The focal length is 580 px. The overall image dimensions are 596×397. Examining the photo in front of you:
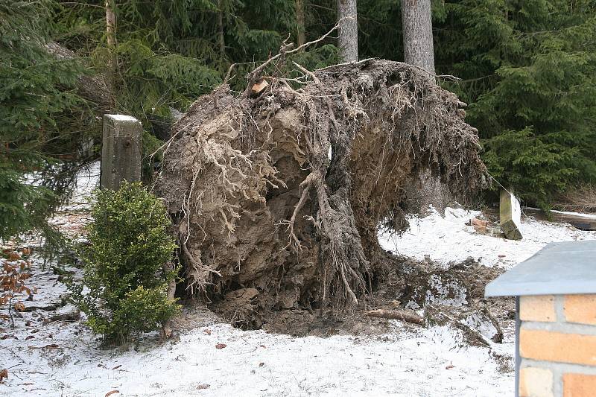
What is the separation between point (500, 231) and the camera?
12.3m

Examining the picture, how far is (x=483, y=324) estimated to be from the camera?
253 inches

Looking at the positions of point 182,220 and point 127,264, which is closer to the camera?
point 127,264

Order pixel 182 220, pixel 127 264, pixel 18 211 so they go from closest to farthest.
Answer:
pixel 18 211, pixel 127 264, pixel 182 220

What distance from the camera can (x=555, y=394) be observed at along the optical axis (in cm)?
255

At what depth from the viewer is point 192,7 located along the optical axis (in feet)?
37.1

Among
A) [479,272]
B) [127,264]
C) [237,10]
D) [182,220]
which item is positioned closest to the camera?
[127,264]

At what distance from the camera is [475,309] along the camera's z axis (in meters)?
7.12

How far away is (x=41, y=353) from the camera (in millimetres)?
5934

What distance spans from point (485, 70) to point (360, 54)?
3.62 m

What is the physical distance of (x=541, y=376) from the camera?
102 inches

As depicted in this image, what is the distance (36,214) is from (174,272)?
2.15 m

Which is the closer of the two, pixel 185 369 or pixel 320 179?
pixel 185 369

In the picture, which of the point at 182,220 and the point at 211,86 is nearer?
the point at 182,220

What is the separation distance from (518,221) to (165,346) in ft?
28.6

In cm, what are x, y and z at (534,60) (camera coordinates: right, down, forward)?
(564, -329, 1374)

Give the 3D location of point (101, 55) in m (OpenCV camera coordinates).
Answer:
(-3.02, -2.20, 8.88)

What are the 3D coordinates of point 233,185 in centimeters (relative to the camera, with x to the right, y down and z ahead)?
(-75, -16, 668)

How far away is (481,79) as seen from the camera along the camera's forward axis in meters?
15.2

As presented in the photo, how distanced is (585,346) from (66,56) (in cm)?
738

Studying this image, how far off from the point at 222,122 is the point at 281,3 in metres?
6.01

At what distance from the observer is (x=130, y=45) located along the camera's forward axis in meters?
9.27

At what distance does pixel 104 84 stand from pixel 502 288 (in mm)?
7329
